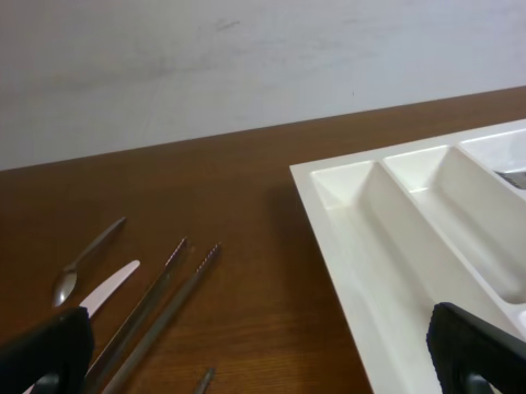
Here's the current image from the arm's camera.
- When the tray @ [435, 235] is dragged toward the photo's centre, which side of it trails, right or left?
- Right.
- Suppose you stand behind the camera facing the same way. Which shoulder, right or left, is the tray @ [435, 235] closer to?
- Right.
